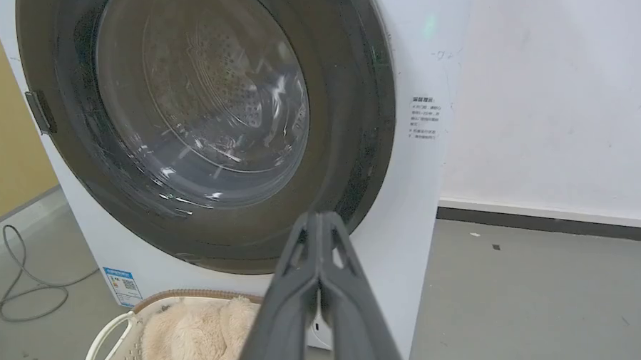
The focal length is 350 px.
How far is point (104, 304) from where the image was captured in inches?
30.43

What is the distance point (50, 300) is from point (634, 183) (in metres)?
1.451

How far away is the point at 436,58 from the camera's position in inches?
13.98

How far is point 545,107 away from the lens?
81.8 centimetres

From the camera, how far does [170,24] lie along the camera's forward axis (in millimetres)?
442

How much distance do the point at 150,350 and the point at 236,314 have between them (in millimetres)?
170

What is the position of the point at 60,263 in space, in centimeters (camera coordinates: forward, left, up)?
(90.9, 70.8, -22.6)

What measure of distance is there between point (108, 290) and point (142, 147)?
0.495 meters

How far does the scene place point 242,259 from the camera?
50.1cm

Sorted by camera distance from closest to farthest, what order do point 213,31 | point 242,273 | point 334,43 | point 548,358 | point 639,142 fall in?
point 334,43 < point 213,31 < point 242,273 < point 548,358 < point 639,142

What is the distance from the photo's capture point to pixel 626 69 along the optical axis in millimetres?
747

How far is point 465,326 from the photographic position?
705 millimetres

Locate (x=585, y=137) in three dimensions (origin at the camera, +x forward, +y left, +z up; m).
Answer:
(0.830, -0.625, 0.101)

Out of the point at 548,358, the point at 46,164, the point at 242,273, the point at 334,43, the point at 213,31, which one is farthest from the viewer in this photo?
the point at 46,164

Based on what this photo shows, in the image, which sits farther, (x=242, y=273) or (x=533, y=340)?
(x=533, y=340)

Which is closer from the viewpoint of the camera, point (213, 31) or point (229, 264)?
point (213, 31)

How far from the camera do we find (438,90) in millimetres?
368

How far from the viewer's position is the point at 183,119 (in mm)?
520

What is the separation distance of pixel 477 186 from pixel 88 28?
35.43 inches

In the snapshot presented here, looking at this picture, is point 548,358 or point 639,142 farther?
point 639,142

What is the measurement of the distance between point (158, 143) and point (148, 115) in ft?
0.145

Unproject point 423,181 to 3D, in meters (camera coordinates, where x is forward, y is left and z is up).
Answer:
(0.419, -0.122, -0.002)

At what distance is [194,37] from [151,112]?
14.3cm
